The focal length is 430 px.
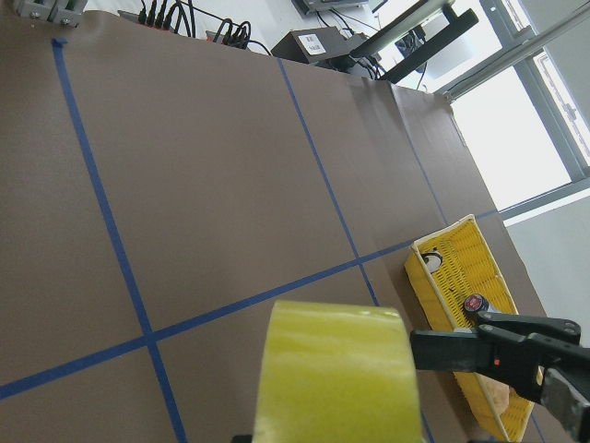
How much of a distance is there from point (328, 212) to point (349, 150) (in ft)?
0.59

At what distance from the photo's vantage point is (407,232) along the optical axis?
2.866 ft

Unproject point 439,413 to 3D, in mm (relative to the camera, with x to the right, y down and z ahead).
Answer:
(244, 321, 723)

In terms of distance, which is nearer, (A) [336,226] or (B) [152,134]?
(B) [152,134]

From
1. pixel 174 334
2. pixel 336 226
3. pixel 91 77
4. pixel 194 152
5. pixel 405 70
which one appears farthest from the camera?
pixel 405 70

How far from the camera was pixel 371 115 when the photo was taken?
0.96 m

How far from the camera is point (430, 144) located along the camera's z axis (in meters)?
1.14

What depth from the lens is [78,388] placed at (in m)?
0.37

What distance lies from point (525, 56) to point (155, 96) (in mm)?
1145

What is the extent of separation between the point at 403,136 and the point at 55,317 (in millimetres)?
862

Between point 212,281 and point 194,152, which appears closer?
point 212,281

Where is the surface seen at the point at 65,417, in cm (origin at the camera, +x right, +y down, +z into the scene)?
(-19.3, 16.3, 35.8)

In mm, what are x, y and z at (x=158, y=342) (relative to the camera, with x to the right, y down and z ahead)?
(-140, 122, 436)

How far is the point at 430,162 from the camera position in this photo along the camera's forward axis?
1.09m

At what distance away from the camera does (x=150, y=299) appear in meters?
0.45

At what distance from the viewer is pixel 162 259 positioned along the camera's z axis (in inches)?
18.68

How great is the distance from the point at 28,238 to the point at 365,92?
2.571 ft

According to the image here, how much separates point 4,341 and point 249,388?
0.823 feet

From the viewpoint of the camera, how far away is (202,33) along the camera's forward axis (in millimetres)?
789

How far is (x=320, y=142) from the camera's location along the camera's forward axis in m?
0.78

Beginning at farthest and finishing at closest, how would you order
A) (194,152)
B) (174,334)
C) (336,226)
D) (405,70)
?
(405,70) → (336,226) → (194,152) → (174,334)

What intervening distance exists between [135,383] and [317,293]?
11.52 inches

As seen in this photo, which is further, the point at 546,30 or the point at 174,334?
the point at 546,30
